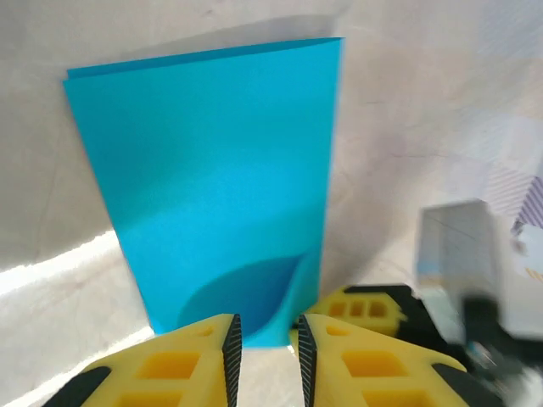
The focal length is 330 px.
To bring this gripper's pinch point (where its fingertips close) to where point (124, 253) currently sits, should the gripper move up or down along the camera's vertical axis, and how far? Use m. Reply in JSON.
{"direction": "up", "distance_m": 0.019}

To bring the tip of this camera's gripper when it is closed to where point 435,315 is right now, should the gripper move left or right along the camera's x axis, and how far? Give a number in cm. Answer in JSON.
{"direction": "right", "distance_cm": 5.6}

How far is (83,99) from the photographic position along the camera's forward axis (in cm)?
8.5

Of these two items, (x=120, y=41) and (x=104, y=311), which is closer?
(x=120, y=41)

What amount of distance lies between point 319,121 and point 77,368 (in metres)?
0.132

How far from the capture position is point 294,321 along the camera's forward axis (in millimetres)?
191

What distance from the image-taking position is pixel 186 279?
132 mm

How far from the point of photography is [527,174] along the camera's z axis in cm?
44.2

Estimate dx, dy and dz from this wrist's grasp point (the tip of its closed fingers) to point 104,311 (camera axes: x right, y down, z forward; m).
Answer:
(-0.057, 0.002, 0.021)

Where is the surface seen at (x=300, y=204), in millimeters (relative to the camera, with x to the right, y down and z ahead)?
(16, 0, 158)

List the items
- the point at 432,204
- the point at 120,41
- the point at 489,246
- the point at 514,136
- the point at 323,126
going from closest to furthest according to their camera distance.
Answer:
the point at 120,41 → the point at 489,246 → the point at 323,126 → the point at 432,204 → the point at 514,136

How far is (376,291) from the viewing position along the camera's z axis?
0.600 ft

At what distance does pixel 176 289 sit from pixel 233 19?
98 millimetres

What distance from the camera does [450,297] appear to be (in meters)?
0.101

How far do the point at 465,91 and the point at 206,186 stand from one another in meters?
0.203

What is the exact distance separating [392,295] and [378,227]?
0.185 feet

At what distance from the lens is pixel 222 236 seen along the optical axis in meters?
0.135

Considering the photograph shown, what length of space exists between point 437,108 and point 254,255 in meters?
0.154

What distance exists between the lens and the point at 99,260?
0.106 m

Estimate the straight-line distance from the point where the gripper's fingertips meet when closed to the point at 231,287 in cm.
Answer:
5.9

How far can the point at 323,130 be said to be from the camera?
148 millimetres

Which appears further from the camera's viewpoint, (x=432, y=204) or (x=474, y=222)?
(x=432, y=204)

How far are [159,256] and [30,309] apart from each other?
1.59 inches

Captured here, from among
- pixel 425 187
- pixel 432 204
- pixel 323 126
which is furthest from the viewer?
pixel 432 204

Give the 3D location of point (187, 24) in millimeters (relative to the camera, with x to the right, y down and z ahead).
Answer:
(-23, -52, 95)

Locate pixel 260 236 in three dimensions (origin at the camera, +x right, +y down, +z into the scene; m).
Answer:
(-0.003, 0.014, 0.149)
